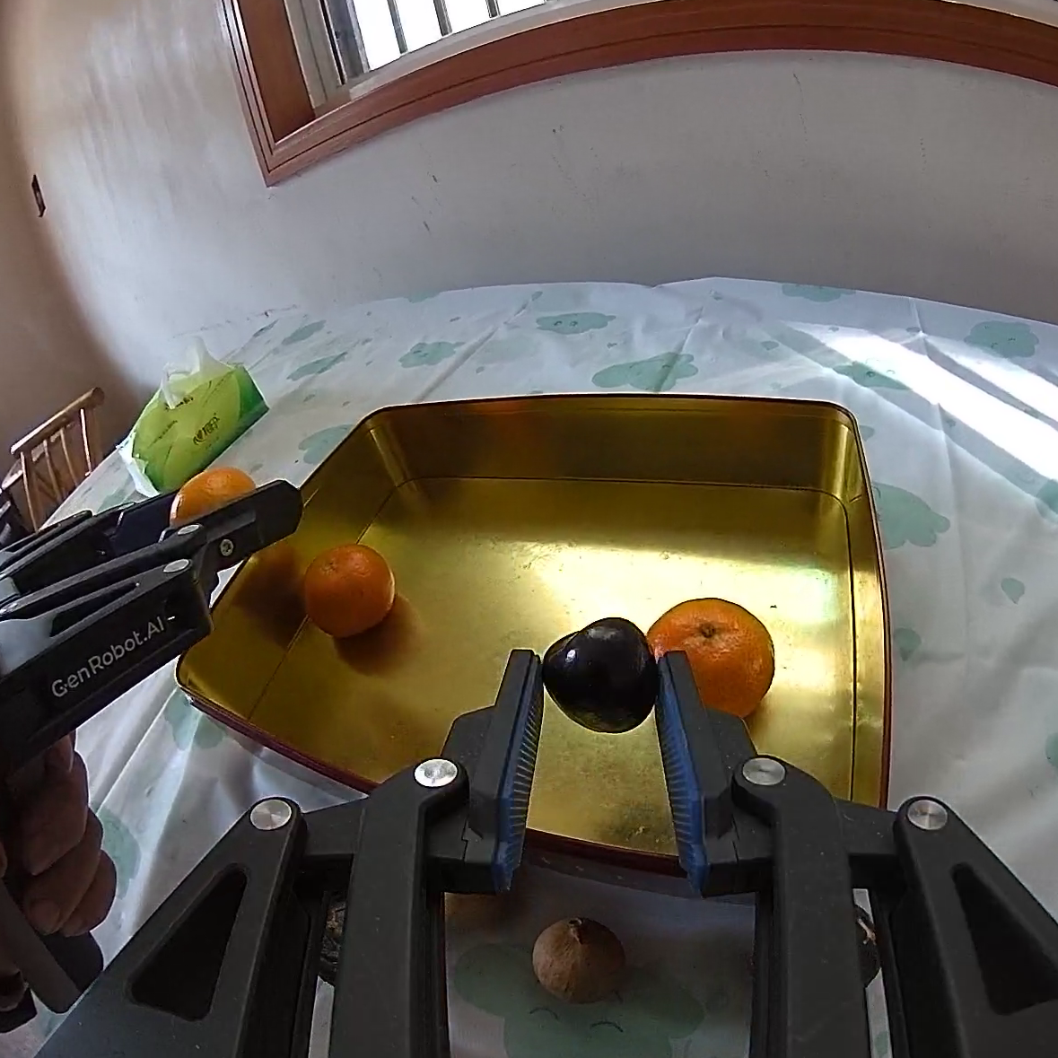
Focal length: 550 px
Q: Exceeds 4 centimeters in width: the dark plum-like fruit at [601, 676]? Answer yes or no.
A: no
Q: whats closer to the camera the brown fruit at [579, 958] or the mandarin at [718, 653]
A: the brown fruit
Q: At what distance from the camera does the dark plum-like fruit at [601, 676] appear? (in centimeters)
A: about 10.9 centimeters
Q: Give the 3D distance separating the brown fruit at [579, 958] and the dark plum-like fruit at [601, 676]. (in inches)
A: about 3.0 inches
